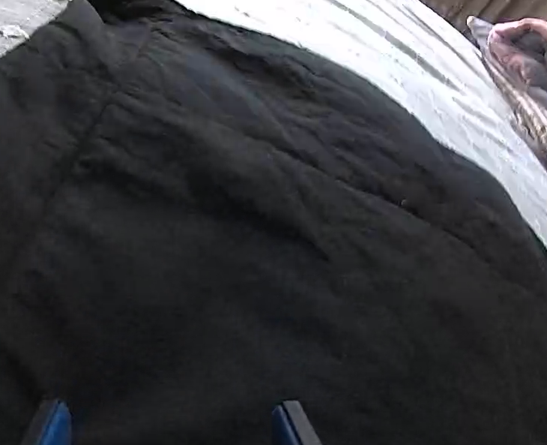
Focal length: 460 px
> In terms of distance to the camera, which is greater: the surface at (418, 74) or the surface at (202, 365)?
The surface at (418, 74) lies farther out.
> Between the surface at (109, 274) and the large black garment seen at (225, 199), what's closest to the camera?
The surface at (109, 274) is nearer.
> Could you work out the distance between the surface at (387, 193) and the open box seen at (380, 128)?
I can't tell, because I don't see any open box.
